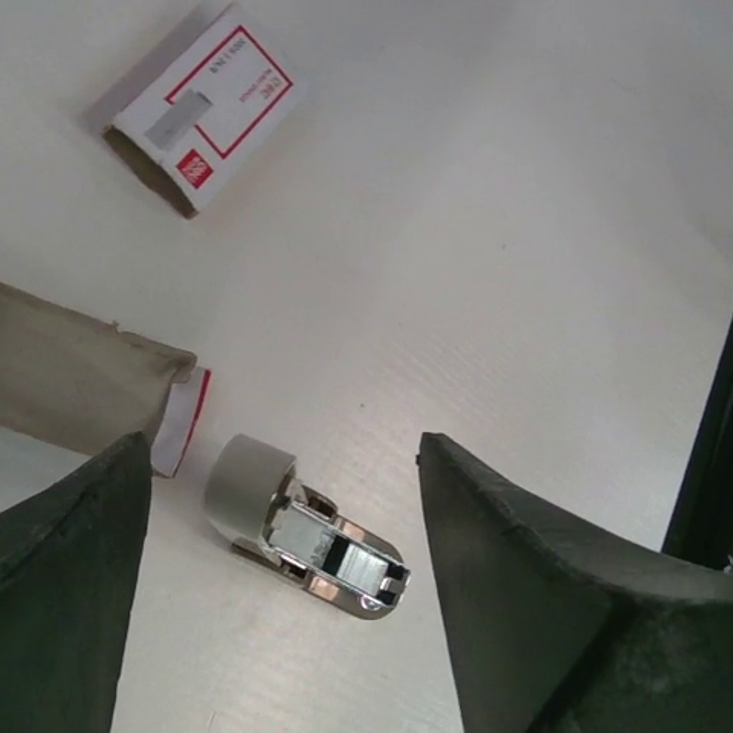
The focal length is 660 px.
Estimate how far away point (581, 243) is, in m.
0.299
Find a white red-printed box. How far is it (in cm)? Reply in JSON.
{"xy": [200, 118], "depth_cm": 21.2}
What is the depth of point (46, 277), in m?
0.200
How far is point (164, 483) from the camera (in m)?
0.207
